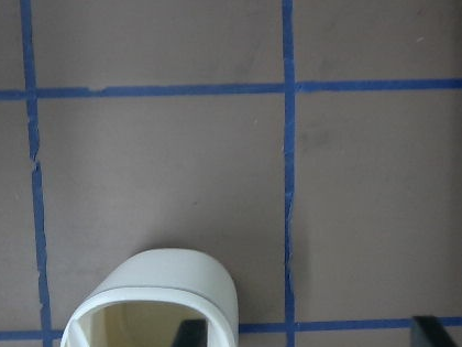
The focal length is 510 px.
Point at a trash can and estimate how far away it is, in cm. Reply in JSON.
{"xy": [119, 334], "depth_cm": 49.3}
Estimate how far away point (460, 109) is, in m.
0.49
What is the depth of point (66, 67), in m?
0.47
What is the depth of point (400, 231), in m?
0.51
